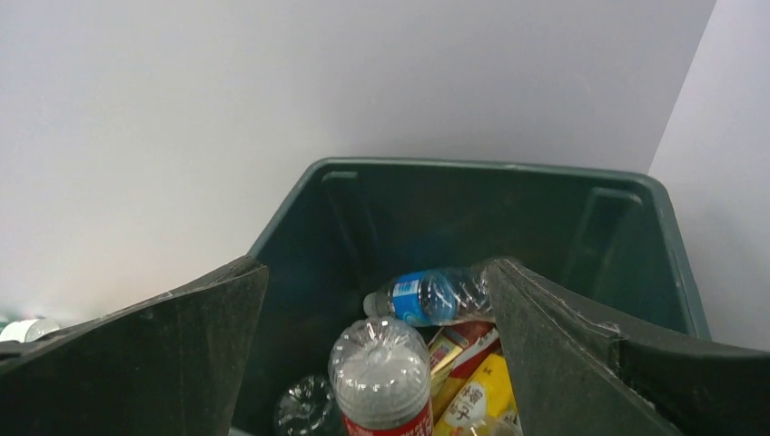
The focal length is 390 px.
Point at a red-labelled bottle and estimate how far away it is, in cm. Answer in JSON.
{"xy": [382, 372], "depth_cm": 24.5}
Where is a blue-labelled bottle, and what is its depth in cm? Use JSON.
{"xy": [427, 295], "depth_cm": 42.8}
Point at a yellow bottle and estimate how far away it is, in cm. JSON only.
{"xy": [480, 400], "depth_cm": 40.2}
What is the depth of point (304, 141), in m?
0.432
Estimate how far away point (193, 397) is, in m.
0.095
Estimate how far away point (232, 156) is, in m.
0.450
